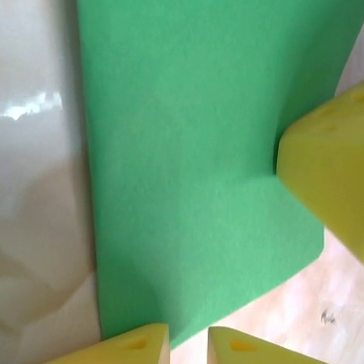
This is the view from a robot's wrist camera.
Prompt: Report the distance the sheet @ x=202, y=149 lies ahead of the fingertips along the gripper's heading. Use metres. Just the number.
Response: 0.019

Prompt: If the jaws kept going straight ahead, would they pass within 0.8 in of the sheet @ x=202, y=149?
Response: no

